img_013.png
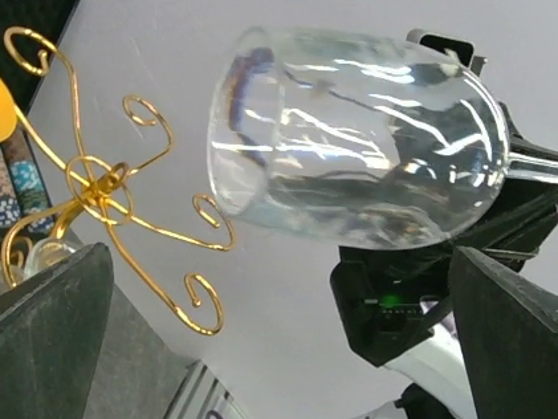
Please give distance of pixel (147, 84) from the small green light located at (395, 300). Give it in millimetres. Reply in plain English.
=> They're about 556 millimetres apart.
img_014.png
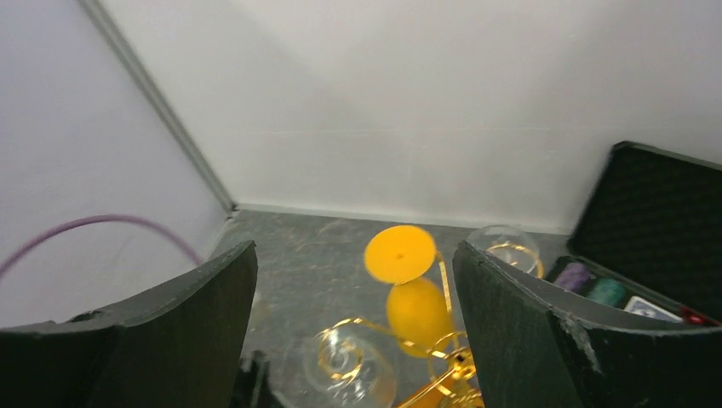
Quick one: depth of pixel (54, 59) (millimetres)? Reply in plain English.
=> About 664 millimetres.
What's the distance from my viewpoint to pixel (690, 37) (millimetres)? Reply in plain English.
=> 475 millimetres from the camera.
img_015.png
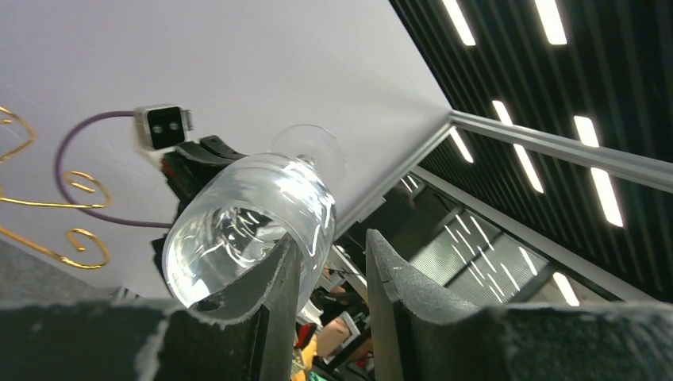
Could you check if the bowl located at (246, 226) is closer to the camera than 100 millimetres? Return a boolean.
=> False
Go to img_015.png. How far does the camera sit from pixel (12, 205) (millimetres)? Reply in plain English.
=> Maybe 673 millimetres.
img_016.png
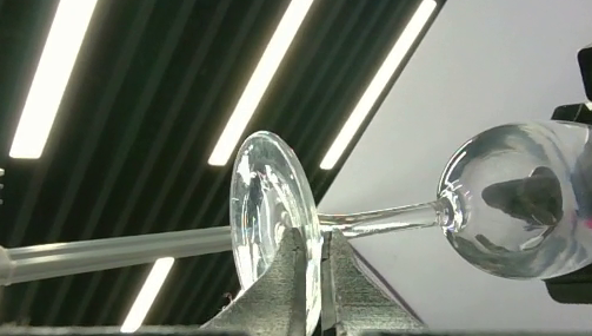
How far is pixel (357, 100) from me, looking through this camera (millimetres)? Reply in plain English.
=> Its depth is about 2979 millimetres.
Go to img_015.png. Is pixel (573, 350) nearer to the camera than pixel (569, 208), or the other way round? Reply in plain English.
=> pixel (573, 350)
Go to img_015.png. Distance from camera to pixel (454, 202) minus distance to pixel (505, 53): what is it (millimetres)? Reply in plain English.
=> Around 2718 millimetres deeper.
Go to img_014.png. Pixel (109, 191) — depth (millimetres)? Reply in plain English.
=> It's roughly 774 millimetres from the lens.
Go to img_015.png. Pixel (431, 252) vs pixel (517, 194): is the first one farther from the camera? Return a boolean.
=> True
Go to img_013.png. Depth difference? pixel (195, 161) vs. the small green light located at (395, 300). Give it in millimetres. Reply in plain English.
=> 428 millimetres behind.
